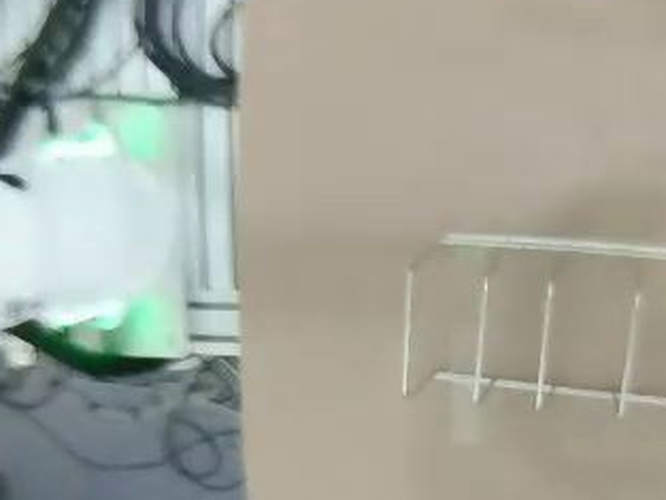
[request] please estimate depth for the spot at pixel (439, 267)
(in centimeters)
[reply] About 47.0 cm from the camera.
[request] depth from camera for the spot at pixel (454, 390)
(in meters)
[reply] Roughly 0.474 m from the viewpoint.
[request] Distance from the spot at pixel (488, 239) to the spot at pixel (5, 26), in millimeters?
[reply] approx 572 mm
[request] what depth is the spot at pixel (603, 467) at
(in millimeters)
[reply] Roughly 446 mm from the viewpoint.
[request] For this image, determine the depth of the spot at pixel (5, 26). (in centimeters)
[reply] It's 74.1 cm away.
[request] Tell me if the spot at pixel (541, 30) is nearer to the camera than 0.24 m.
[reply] No
